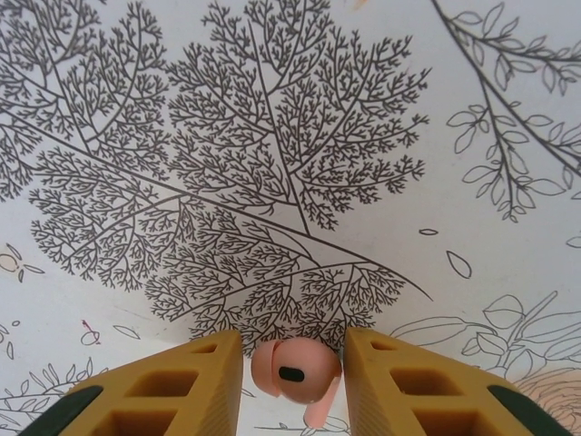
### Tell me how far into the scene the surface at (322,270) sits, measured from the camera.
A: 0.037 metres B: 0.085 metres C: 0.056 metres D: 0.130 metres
B: 0.085 metres

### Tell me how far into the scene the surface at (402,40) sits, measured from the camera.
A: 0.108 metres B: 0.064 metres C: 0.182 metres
B: 0.064 metres

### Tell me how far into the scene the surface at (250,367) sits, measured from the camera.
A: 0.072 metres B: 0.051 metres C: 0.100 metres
C: 0.100 metres

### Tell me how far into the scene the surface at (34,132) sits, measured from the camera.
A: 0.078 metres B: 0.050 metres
A: 0.078 metres

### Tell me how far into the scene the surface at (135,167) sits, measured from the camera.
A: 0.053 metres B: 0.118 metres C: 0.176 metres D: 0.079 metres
D: 0.079 metres

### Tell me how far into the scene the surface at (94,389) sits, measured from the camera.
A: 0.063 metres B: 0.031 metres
A: 0.063 metres

